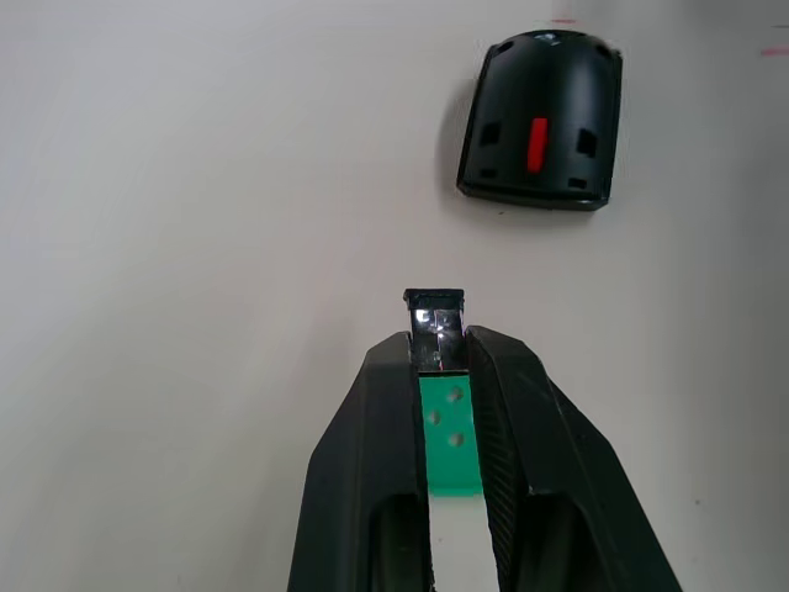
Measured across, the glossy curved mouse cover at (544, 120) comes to 5.7 cm.
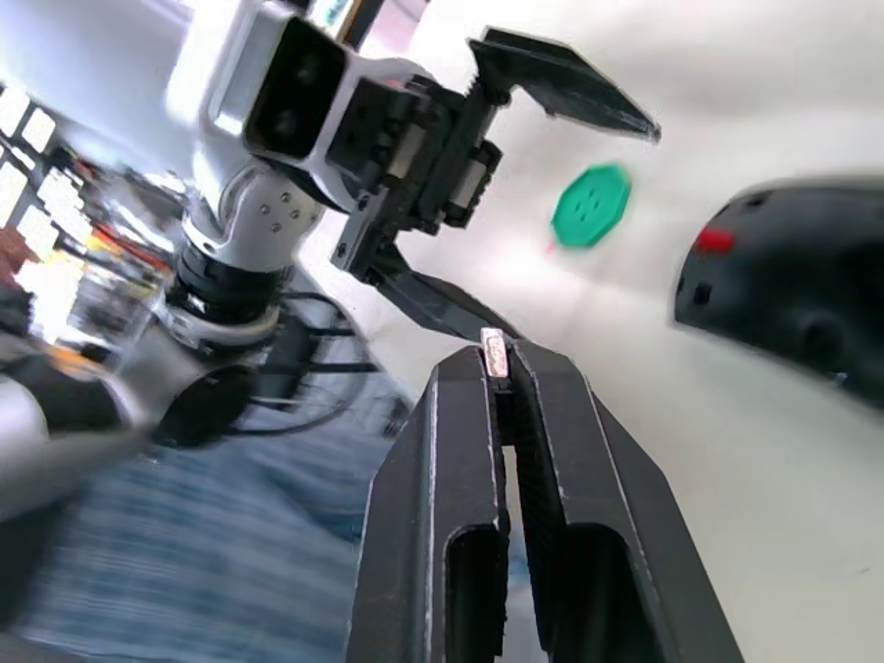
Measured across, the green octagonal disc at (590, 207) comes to 4.6 cm.
